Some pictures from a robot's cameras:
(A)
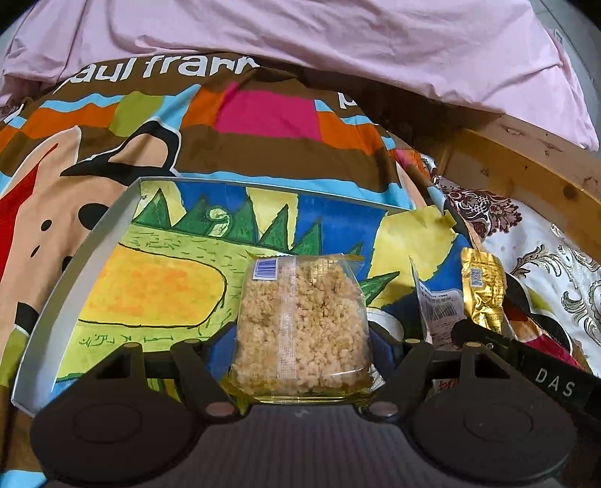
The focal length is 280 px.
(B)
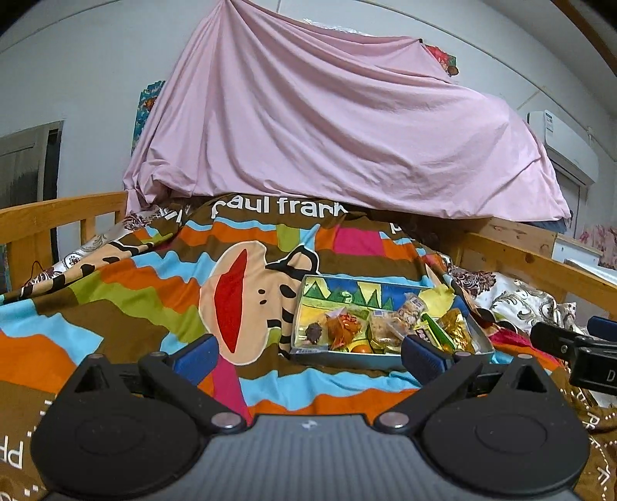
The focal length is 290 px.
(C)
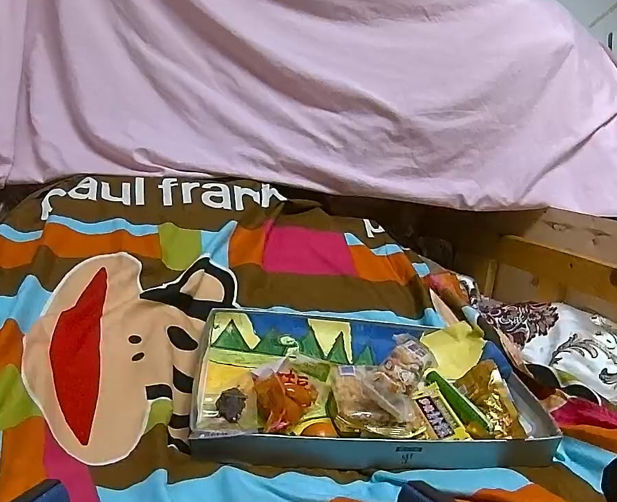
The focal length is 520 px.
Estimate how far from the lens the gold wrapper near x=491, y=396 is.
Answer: 46.9 centimeters.
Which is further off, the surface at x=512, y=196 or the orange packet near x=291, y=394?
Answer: The surface at x=512, y=196.
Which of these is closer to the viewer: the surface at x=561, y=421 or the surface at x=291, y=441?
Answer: The surface at x=291, y=441.
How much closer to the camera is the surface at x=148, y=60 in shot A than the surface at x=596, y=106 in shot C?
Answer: 55.9 centimeters.
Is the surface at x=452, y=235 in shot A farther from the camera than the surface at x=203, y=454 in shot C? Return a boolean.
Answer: False
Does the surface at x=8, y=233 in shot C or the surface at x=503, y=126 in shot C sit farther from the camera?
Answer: The surface at x=503, y=126 in shot C.
